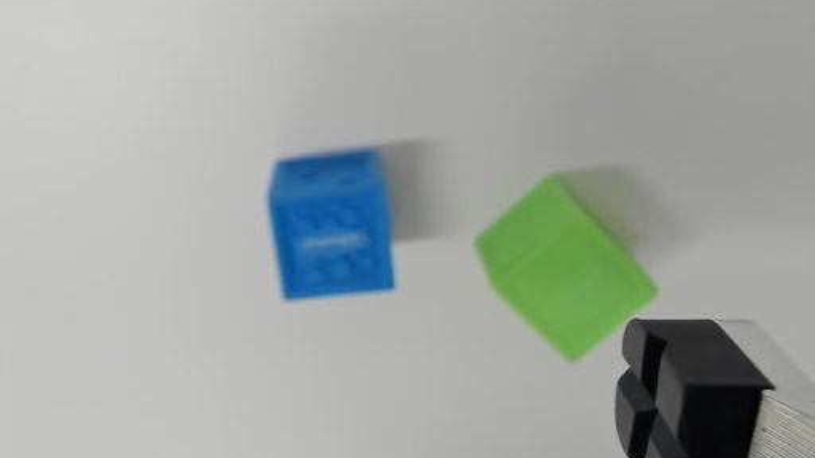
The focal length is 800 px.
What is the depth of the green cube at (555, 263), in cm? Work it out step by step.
Physical span ≈ 7.2 cm
Opposite edges: (509, 212), (613, 328)
Span in pixels = √((613 − 509)² + (328 − 212)²) = 156 px
Depth = focal length × physical span ÷ span in pixels = 800 × 7.2 ÷ 156 = 36.9 cm
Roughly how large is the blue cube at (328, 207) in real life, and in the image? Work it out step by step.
Physical span ≈ 7.0 cm
Opposite edges: (323, 157), (338, 293)
Span in pixels = √((338 − 323)² + (293 − 157)²) = 137 px
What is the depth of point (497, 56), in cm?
39.8
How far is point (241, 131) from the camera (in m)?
0.412
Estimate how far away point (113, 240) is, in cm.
42.8
